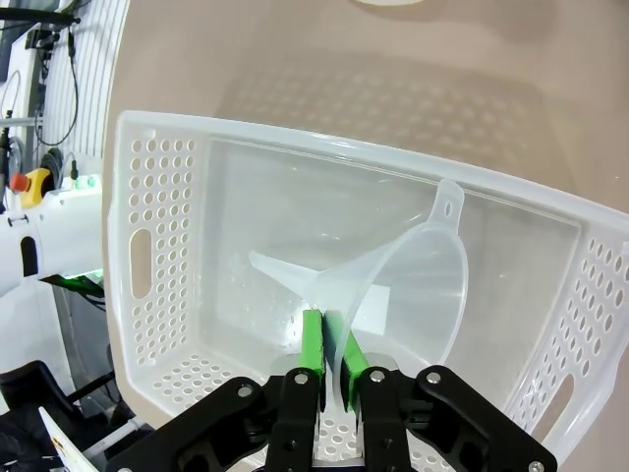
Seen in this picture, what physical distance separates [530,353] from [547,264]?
2.35 inches

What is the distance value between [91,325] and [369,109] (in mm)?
2449

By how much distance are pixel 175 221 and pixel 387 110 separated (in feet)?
0.555

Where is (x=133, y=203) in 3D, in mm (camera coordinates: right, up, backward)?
(-120, 25, -212)

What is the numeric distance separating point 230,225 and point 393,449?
0.709ft

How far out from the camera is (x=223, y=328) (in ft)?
0.952

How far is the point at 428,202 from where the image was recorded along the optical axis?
200mm

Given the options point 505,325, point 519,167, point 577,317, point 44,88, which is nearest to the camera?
point 577,317

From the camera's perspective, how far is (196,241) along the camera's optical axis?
27.8cm

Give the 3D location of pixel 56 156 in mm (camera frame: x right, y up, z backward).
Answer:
(-547, 178, -593)

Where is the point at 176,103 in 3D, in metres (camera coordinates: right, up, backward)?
(-0.115, 0.112, -0.261)

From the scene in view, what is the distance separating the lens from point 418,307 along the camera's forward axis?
19.1cm

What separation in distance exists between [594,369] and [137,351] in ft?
0.976

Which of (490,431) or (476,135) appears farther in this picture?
(476,135)

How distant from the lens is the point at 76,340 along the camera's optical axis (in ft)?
7.280

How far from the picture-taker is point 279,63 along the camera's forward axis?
217mm

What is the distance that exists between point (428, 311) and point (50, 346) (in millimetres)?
3170

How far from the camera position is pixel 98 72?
1.636 ft

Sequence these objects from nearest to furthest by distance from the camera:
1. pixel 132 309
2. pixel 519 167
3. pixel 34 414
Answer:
pixel 519 167
pixel 132 309
pixel 34 414

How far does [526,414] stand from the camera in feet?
0.583

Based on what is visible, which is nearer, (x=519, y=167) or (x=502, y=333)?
(x=519, y=167)

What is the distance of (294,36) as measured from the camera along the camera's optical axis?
20.9 cm

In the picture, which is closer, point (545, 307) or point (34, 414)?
point (545, 307)
